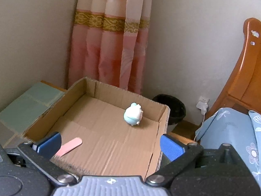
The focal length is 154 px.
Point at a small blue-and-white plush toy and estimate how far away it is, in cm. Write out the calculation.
Location: (133, 114)
Edges: (129, 124), (138, 104)
Size in pixels = √((138 - 129)² + (124 - 104)²) = 22 px
Actual size ≈ 5.6 cm
Depth = focal length · actual size / size in pixels = 154 · 5.6 / 22 = 39.2 cm
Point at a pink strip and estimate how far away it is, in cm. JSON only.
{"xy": [71, 146], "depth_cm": 32.0}
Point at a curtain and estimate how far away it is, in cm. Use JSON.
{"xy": [112, 39], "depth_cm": 61.1}
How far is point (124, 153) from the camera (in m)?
0.33
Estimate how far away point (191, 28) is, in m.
0.79
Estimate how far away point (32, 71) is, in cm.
49.6
